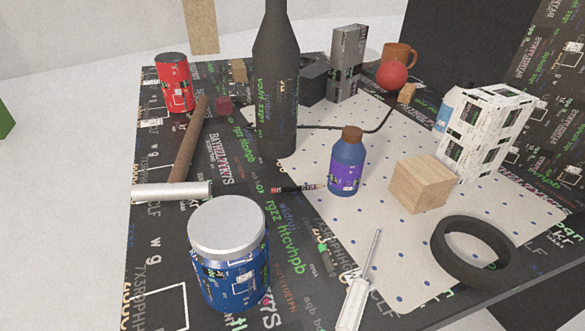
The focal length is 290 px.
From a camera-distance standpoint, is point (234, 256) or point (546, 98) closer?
point (234, 256)

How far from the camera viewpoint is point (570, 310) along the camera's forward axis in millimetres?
788

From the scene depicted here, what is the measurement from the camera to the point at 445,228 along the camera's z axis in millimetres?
387

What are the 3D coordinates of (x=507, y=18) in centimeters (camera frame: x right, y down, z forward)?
(59.1, -40.3, 79.3)

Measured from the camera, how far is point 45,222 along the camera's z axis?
1294mm

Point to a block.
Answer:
(407, 93)

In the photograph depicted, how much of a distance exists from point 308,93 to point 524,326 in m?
1.011

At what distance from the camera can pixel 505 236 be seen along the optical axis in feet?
1.236

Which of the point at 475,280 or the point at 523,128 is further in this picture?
the point at 523,128

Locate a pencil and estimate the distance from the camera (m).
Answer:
(296, 188), 0.463 m

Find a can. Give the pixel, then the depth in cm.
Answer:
[175, 81], 61.4 cm

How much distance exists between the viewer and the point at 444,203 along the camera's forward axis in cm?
44.5

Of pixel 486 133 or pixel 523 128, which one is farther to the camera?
pixel 523 128

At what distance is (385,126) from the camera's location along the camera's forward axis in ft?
2.116

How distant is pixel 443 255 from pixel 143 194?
0.417 m

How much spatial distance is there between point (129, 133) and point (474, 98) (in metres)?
1.998

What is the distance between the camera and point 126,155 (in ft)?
5.605

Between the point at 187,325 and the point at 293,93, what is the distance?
1.144 feet

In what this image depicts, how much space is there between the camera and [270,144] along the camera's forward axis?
51.6 cm

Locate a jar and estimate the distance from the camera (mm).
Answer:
(230,252), 249 mm

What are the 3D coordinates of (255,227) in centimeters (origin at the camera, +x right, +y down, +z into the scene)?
(-3.4, 5.8, 26.9)
